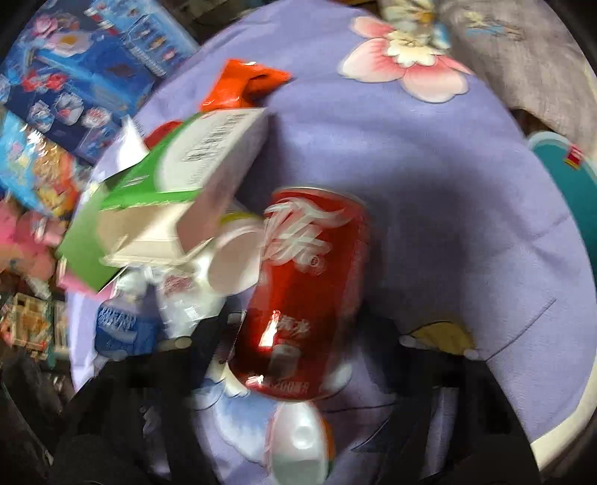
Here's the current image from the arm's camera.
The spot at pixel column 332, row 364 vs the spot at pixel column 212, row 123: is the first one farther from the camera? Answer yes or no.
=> no
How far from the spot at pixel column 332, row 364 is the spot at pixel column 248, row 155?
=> Roughly 5.5 inches.
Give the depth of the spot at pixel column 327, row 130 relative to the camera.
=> Estimated at 6.7 inches.
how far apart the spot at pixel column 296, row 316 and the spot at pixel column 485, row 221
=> Approximately 4.7 inches.
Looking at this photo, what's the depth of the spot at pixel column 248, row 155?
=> It's roughly 5.9 inches from the lens.
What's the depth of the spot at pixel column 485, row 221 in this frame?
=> Estimated at 3.9 inches.
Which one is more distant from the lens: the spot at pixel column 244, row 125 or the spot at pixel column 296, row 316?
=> The spot at pixel column 244, row 125, by depth.
